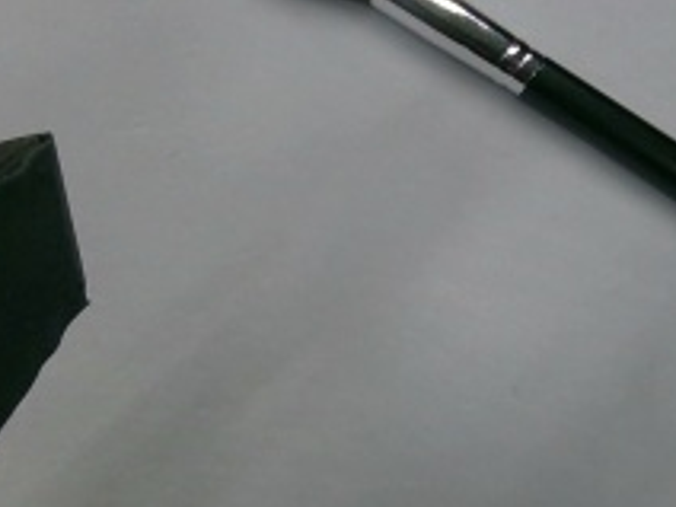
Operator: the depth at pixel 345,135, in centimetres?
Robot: 17.3
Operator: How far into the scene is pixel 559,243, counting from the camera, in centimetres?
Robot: 17.0
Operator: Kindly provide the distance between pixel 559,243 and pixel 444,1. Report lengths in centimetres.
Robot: 6.9
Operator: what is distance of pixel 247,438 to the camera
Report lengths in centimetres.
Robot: 15.6
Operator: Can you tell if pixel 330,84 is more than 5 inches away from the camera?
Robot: Yes
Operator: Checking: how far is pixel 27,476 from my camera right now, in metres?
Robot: 0.152
